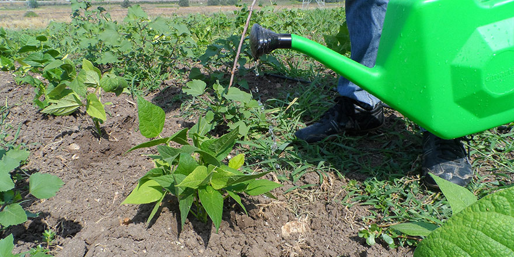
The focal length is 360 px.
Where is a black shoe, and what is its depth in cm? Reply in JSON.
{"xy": [343, 121], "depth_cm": 107.1}
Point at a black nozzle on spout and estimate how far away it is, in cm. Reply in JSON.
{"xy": [267, 41], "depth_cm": 77.0}
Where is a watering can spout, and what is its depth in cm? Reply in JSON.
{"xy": [318, 52], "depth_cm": 80.3}
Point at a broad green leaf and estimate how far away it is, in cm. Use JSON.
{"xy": [455, 194], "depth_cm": 45.0}
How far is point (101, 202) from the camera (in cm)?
84.8
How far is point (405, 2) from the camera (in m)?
0.721
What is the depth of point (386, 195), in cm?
89.2
